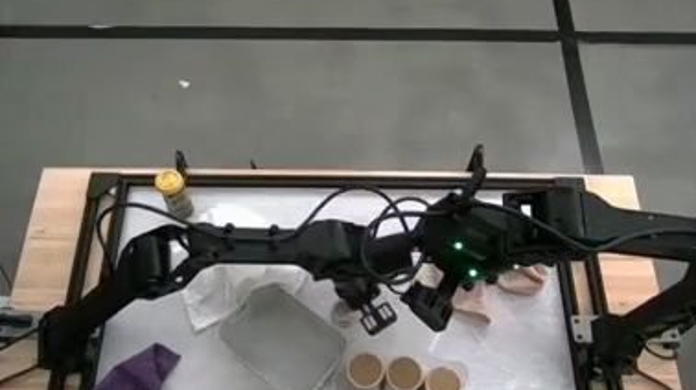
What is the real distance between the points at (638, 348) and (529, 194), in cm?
40.2
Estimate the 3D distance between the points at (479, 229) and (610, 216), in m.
0.136
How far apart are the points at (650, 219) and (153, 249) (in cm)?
59.1
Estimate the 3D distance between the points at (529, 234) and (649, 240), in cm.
11.9
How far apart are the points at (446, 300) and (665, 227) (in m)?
0.249
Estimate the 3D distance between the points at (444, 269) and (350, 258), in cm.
13.3
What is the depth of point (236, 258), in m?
0.765
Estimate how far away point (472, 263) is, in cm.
70.1
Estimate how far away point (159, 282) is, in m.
0.752
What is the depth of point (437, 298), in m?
0.718
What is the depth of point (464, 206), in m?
0.616
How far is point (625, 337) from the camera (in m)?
0.872
